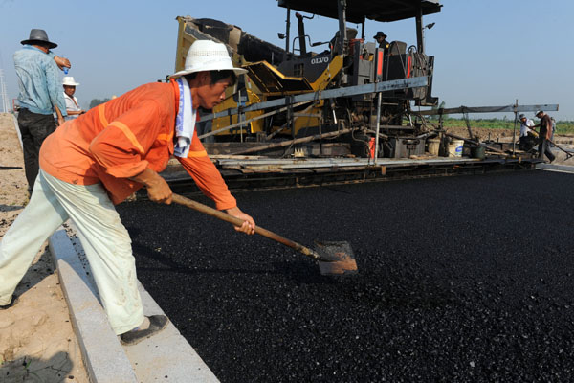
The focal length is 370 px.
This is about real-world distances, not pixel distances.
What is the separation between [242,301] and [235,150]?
3.81 metres

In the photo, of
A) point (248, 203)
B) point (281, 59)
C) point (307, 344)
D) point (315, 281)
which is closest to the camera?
point (307, 344)

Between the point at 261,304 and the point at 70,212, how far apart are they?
4.18 feet

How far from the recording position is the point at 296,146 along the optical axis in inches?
254

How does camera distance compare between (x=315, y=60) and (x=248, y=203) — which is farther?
(x=315, y=60)

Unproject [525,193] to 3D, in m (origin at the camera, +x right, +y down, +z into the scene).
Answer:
(4.09, 0.04, 6.27)

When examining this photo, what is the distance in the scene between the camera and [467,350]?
2004 mm

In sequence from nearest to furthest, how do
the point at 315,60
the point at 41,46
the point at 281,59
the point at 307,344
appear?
the point at 307,344, the point at 41,46, the point at 315,60, the point at 281,59

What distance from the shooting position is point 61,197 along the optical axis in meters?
1.79

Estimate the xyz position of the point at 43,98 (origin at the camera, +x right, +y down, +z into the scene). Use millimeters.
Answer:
(-2573, -986, 3865)

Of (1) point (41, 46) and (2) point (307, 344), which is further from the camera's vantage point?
(1) point (41, 46)

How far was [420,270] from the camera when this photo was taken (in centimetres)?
304

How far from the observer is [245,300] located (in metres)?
2.48

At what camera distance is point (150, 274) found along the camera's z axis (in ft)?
9.17

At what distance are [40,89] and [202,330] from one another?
10.7 ft

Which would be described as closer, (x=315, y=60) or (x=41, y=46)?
(x=41, y=46)

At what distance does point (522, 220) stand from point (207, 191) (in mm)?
4184

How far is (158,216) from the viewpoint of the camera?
4223mm

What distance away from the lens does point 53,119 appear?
407 centimetres

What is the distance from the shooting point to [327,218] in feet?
14.4

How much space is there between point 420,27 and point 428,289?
650cm

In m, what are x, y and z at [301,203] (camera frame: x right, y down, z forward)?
(0.20, 0.16, 5.03)

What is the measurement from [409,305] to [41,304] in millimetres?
2333
